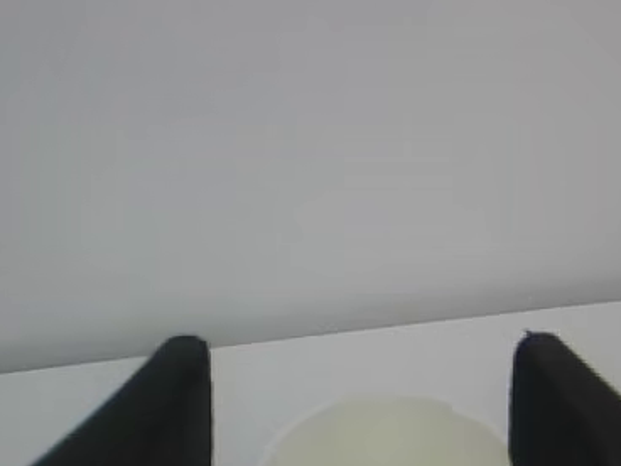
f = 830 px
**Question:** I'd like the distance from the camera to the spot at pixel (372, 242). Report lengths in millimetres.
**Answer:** The camera is 465 mm from the spot at pixel (372, 242).

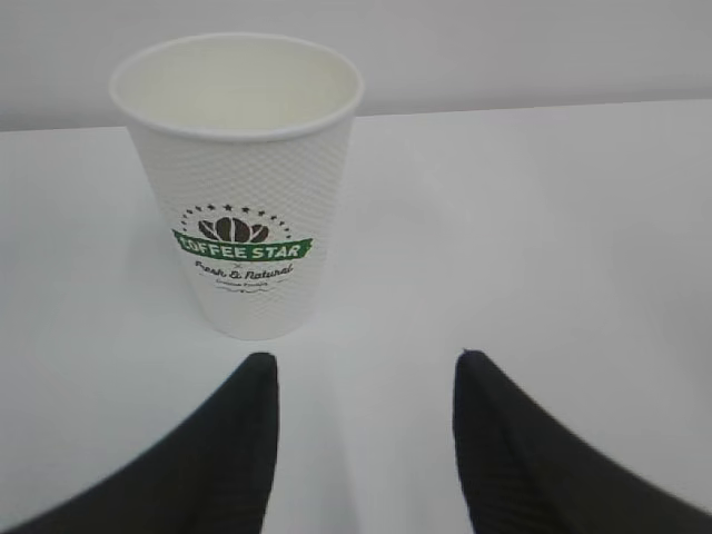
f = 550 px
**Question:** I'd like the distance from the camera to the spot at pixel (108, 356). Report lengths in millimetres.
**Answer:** The camera is 244 mm from the spot at pixel (108, 356).

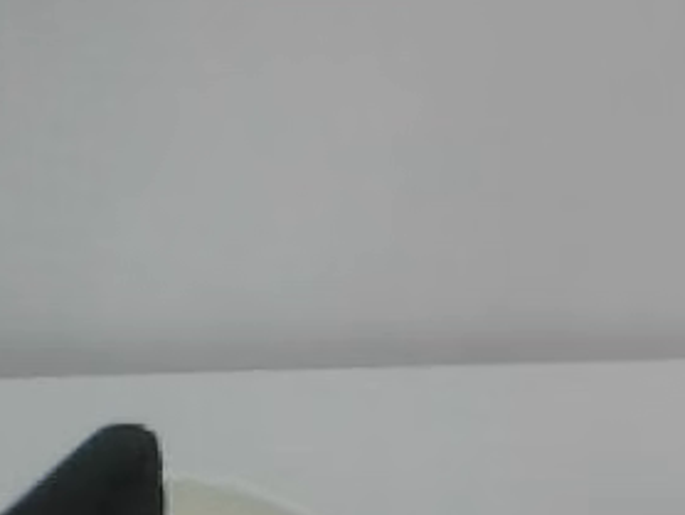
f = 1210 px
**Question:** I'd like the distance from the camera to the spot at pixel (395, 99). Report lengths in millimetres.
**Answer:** The camera is 465 mm from the spot at pixel (395, 99).

